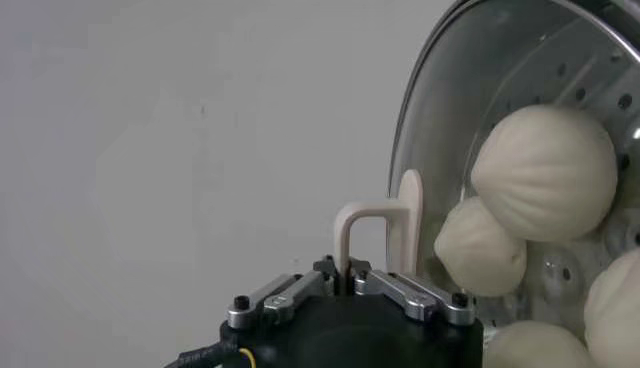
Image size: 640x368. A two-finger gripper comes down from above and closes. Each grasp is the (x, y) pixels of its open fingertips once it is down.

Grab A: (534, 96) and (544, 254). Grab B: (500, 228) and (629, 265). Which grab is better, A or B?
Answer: A

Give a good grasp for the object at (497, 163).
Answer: [[534, 252], [560, 89]]

